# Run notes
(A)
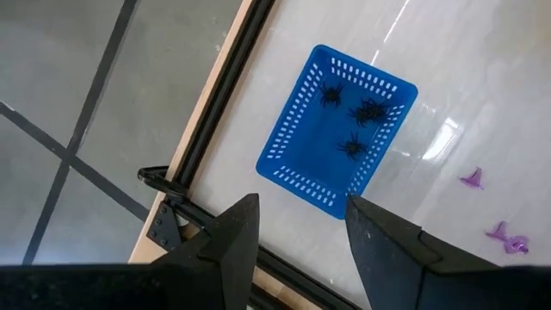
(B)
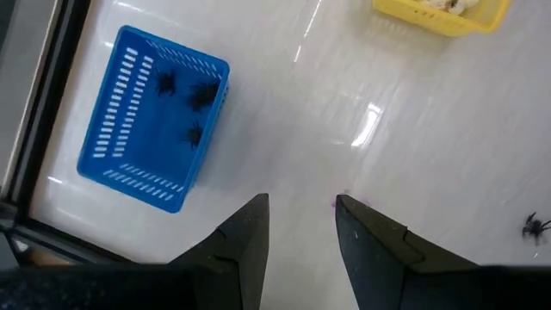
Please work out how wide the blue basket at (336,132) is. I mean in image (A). 11.3 cm
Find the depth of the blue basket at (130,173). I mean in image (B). 30.1 cm
